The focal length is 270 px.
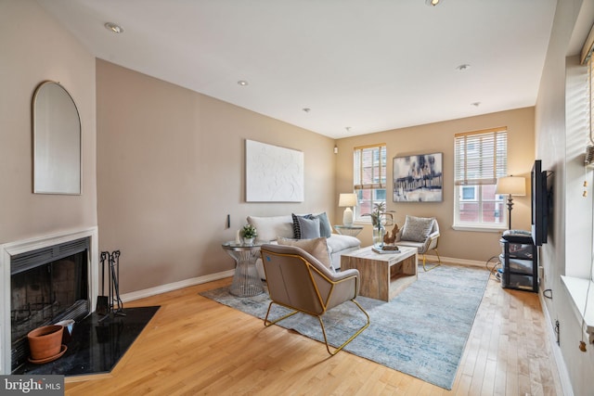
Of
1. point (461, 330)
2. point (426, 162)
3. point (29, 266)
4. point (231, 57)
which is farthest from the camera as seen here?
point (426, 162)

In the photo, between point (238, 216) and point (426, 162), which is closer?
point (238, 216)

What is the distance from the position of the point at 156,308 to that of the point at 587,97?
3.99 metres

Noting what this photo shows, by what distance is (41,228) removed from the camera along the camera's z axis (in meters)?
2.13

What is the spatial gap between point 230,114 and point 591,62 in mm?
3971

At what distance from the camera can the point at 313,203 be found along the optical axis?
6.10 metres

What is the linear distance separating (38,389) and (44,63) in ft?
7.68

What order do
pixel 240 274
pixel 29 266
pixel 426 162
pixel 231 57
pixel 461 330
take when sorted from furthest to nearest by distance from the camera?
pixel 426 162 → pixel 240 274 → pixel 231 57 → pixel 461 330 → pixel 29 266

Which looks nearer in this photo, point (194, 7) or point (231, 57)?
point (194, 7)

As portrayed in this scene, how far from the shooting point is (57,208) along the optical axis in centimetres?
231

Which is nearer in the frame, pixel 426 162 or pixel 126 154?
pixel 126 154

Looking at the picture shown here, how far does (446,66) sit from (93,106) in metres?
3.94

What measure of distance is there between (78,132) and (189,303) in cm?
212

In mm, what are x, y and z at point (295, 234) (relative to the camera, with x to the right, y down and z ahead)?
(-23, 603, 4520)

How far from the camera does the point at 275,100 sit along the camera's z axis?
4234 mm

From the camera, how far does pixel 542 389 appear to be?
66.6 inches

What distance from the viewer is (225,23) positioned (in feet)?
7.79

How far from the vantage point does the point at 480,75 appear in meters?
3.37

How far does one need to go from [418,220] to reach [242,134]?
11.9ft

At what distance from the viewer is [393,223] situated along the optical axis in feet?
18.9

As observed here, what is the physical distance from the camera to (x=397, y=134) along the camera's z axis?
5.86m

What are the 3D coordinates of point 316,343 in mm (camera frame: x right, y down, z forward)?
(166, 1215, 2264)

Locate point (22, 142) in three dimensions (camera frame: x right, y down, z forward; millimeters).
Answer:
(-1973, -401, 1953)
